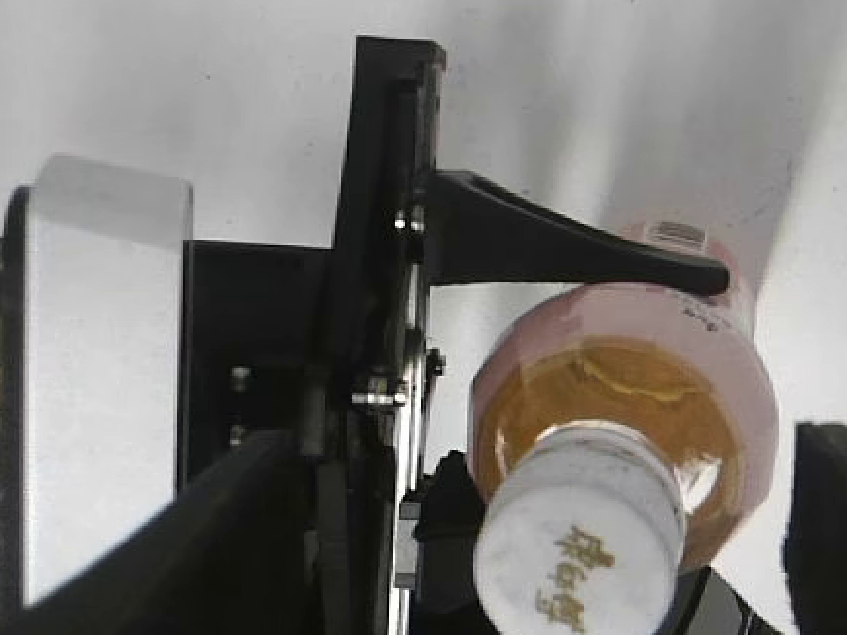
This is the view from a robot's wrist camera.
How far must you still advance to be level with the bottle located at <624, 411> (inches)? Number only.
2

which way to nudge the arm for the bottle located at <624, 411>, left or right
right

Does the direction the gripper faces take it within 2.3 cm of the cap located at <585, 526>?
yes

